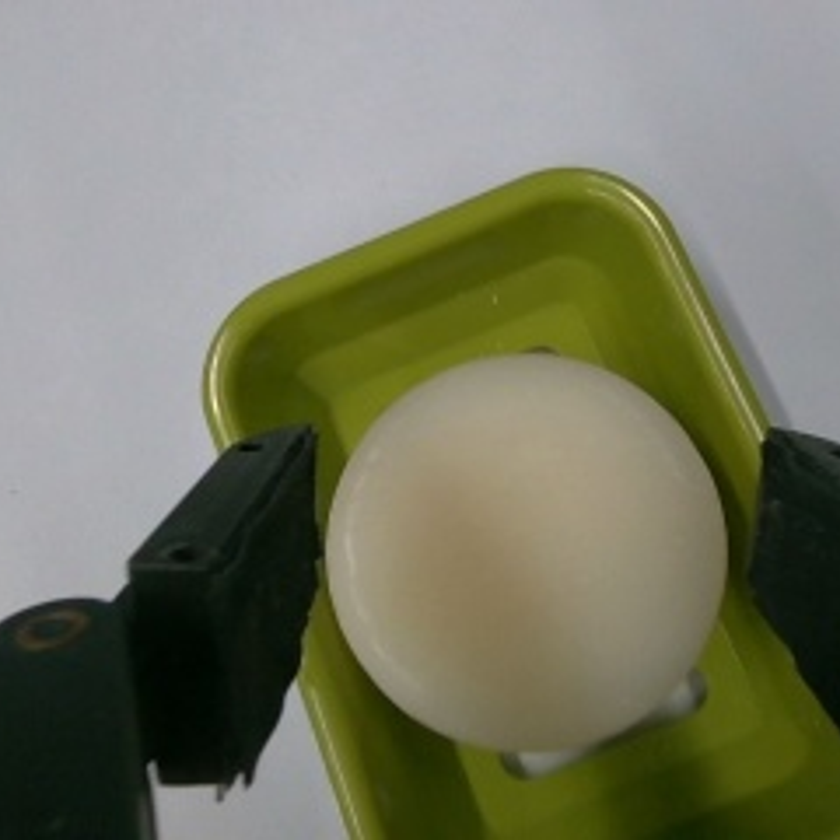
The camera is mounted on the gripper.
The round cream soap at (x=526, y=547) measures 53 mm across.
Of the round cream soap at (x=526, y=547) and the green dish at (x=421, y=334), the one nearer the lens is the round cream soap.
The estimated distance from the round cream soap at (x=526, y=547) to the green dish at (x=421, y=334) is 75 mm.
